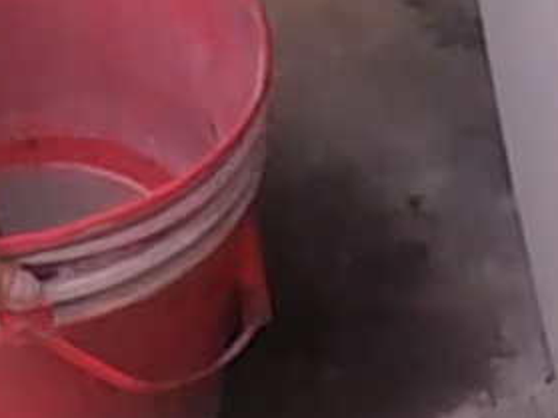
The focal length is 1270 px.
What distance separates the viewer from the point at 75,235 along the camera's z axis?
0.643 metres

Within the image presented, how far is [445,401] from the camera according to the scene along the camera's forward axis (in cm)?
103.8

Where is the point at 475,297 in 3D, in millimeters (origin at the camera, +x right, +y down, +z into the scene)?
(170, 77, 1118)

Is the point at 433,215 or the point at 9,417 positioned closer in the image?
the point at 9,417

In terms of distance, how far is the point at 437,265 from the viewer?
1143mm

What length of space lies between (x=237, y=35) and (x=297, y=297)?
334 mm

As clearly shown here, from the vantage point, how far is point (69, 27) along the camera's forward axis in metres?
0.896

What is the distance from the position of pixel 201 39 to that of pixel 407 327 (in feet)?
1.164

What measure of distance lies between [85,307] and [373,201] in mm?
553

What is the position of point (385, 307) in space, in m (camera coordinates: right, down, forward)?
(0.091, 0.085, 1.107)

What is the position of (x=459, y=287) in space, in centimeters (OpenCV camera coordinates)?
(15.7, 6.9, 112.4)

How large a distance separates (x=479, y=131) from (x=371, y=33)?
22.5cm

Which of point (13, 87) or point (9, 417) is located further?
point (13, 87)

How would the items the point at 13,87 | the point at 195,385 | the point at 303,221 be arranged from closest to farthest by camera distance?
the point at 195,385, the point at 13,87, the point at 303,221

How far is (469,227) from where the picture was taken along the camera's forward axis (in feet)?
3.862

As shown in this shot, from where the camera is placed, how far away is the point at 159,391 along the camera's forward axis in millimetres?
754

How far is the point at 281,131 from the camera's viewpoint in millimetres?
1269

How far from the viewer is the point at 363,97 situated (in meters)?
1.323

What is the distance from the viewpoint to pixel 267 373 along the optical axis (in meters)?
1.033

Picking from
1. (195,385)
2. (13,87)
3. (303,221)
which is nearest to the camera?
(195,385)

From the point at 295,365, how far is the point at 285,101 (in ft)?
1.186

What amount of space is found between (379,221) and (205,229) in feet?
1.613
